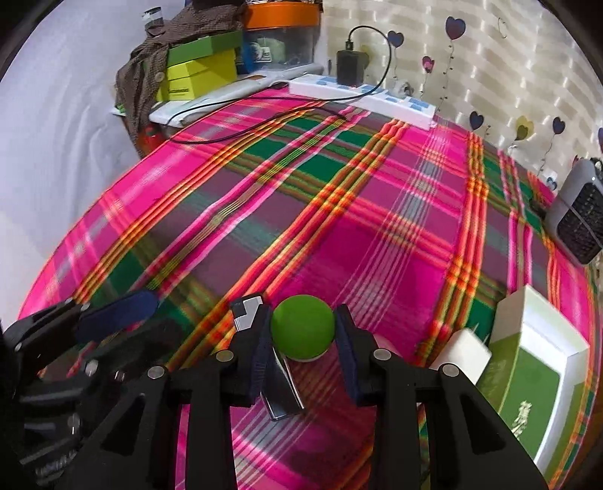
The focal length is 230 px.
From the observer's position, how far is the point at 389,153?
0.776 ft

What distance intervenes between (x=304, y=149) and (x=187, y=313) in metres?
0.201

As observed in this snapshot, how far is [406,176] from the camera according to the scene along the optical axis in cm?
21.4

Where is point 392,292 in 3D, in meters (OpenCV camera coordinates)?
(0.064, 0.027, 0.150)

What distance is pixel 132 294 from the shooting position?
10.5cm

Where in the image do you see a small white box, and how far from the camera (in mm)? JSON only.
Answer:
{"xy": [464, 353], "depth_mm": 105}

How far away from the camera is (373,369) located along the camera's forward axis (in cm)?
7.2

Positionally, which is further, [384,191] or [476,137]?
[476,137]

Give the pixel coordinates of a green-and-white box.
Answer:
(534, 380)

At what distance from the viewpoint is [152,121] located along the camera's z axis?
0.398 m

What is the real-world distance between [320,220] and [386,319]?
0.091m

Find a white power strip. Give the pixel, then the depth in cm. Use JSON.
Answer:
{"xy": [402, 111], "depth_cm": 27.7}

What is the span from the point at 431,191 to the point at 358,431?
0.219 meters

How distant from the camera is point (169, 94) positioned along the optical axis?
39.9 cm

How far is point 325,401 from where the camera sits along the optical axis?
115 millimetres

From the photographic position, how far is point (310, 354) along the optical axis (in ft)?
0.338

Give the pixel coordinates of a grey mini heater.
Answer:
(580, 215)

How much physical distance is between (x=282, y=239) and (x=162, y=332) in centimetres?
11.1

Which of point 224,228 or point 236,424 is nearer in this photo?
point 236,424

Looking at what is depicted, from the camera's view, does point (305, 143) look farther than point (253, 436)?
Yes

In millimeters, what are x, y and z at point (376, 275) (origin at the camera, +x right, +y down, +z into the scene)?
(54, 16, 157)
